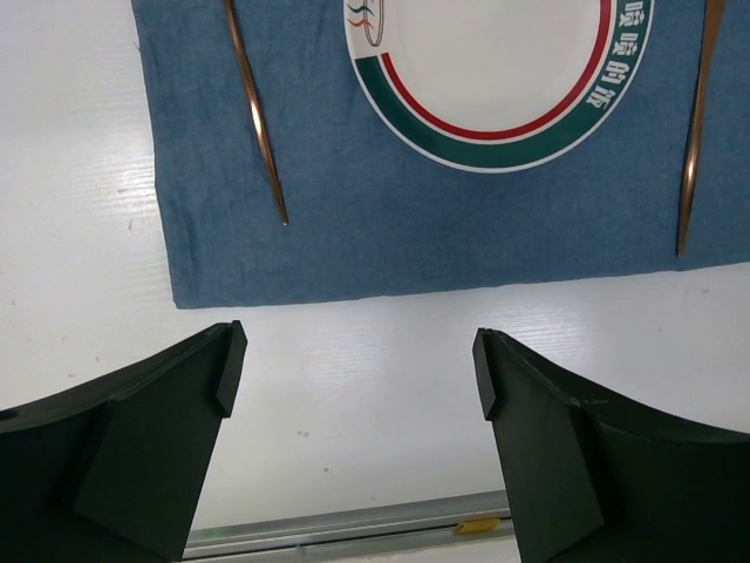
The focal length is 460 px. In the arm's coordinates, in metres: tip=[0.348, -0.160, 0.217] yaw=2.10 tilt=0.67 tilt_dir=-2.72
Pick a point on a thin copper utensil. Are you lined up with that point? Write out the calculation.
Thin copper utensil: at (246, 73)
Spot straight below the gripper: (347, 250)
Offset right in the image ≈ -0.067 m
Offset up in the image ≈ 0.121 m
Image right, in the arm's axes = (cos(yaw), sin(yaw)) = (cos(2.10), sin(2.10)) = (-0.505, 0.863)
Image up, in the arm's axes = (-sin(yaw), cos(yaw)) = (-0.863, -0.505)
Move = offset right × image right + offset up × image up = -0.067 × (-0.505, 0.863) + 0.121 × (-0.863, -0.505) = (-0.071, -0.119) m
Goal = tip + move = (0.348, -0.160) + (-0.071, -0.119) = (0.277, -0.279) m
Length of the move = √((-0.071)² + (-0.119)²) = 0.139 m
Lined up (within 0.02 m)? 0.139 ≥ 0.02, so no
